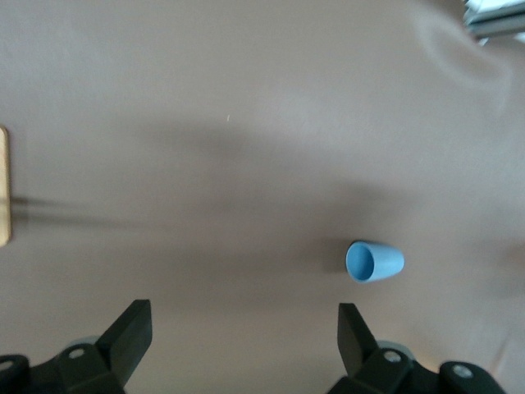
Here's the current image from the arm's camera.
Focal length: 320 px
teleop here, will the cup fit between the pads at 30 millimeters open? True or false?
False.

Work out how long the cup is.
Approx. 121 millimeters.

how far away is the cup from the camera in this shot
Approx. 635 millimeters.

